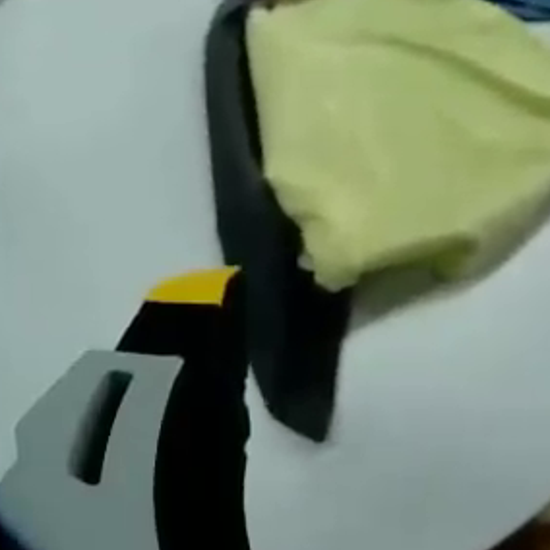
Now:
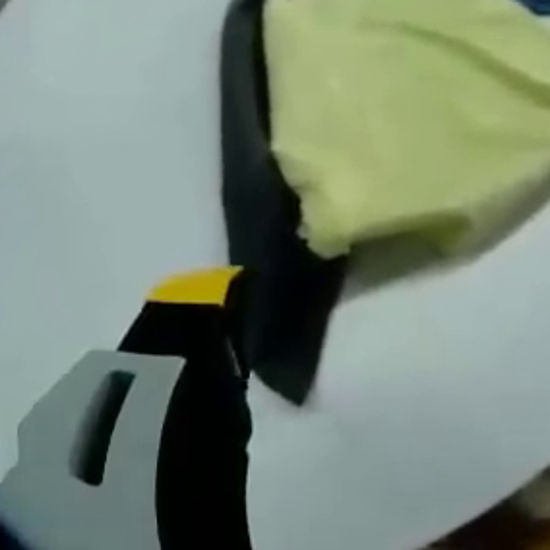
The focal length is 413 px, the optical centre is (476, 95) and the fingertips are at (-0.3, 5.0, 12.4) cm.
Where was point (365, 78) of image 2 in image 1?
[355, 94]
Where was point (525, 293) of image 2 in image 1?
[535, 312]
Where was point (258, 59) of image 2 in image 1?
[245, 76]
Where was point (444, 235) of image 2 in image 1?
[450, 258]
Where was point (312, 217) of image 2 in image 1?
[316, 248]
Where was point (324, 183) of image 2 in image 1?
[324, 209]
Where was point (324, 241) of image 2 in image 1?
[331, 273]
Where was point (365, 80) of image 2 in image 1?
[355, 96]
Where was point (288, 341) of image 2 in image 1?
[301, 379]
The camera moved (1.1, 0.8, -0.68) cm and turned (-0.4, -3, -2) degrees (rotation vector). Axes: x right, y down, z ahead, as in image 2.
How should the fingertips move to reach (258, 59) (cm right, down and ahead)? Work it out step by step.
In image 1: (245, 76)
Lens distortion: too large to triangulate
Estimated depth ~ 29.4 cm
Right of the camera ~ -17.2 cm
Down from the camera ~ -2.9 cm
From the fingertips = (right, down, depth) - fingertips = (-17.2, -2.9, 29.4) - (-0.3, 5.0, 12.4) = (-16.9, -7.9, 17.0) cm
Between the fingers? no
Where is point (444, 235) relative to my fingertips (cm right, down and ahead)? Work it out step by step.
In image 1: (450, 258)
Lens distortion: small
Corrected for the turn = (450, 258) rotated by (0.4, 3, 2) degrees = (466, 254)
Disparity in x = 466 - 444 = 22 px
Pixels from centre = 466 - 476 = -10 px
Depth = (focal length * move right - pixels from centre * move ahead) / disparity = (413 * 1.1 - (-10) * (-0.68)) / 22 = (454.3 - 6.8) / 22 = 447.5 / 22 = 20.3 cm
Right of the camera ~ -1.6 cm
Down from the camera ~ 7.1 cm
From the fingertips = (right, down, depth) - fingertips = (-1.6, 7.1, 20.3) - (-0.3, 5.0, 12.4) = (-1.3, 2.1, 7.9) cm
Between the fingers? no
